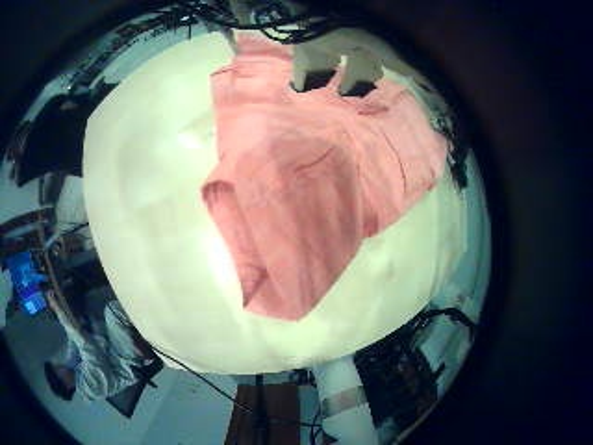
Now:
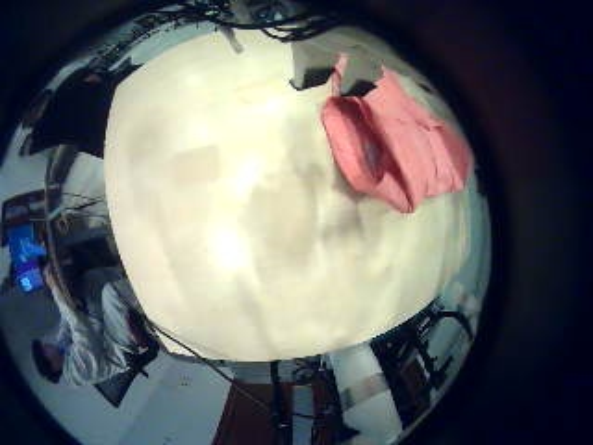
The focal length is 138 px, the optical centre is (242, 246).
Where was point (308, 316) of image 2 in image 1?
[278, 340]
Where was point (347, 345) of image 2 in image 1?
[325, 360]
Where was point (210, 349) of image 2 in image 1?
[200, 365]
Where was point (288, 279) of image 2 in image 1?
[252, 313]
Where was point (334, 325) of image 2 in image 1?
[306, 346]
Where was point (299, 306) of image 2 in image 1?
[267, 334]
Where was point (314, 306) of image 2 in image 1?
[281, 333]
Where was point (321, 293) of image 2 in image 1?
[286, 323]
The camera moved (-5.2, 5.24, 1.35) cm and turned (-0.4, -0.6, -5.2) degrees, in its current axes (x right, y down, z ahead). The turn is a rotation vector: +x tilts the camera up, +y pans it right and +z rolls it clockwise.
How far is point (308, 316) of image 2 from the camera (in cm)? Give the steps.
Match in image 1: (278, 340)
Lens distortion: too large to triangulate
Estimated depth ≈ 18.0 cm
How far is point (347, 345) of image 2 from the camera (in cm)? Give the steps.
Match in image 1: (325, 360)
Lens distortion: too large to triangulate
Estimated depth ≈ 18.3 cm
